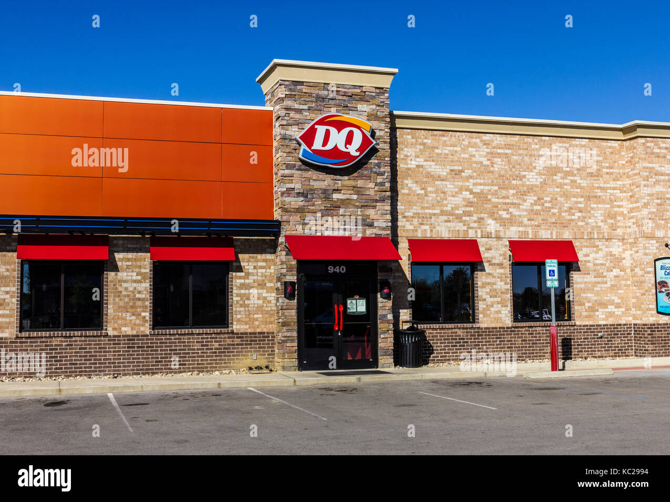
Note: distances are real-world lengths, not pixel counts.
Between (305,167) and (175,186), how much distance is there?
3.81 metres

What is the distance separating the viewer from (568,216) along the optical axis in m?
23.8

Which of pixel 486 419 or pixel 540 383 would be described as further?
pixel 540 383

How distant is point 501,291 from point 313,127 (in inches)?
320

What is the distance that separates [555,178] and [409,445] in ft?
52.5

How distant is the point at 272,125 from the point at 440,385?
915cm

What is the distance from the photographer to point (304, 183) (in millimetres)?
20591

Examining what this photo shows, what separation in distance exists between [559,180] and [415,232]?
5.61m

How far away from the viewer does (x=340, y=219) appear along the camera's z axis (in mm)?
20907

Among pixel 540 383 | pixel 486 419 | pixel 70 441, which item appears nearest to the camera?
pixel 70 441

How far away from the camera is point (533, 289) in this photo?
23.3m

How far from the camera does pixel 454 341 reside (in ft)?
72.8

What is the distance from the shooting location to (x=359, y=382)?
18596mm

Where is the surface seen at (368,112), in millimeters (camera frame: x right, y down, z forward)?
(1035, -4261, 21487)

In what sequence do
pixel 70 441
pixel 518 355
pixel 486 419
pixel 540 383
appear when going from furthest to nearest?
pixel 518 355 → pixel 540 383 → pixel 486 419 → pixel 70 441

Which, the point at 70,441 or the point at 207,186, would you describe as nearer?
the point at 70,441

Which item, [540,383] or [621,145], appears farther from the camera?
[621,145]

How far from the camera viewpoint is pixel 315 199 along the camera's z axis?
2072 cm

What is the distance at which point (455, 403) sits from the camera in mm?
14655

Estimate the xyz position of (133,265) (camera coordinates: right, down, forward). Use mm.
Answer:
(-5609, 416, 19392)

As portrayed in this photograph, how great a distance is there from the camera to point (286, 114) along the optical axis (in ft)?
67.7

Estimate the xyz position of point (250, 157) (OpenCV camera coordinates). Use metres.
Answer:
(-2.51, -2.79, 20.84)
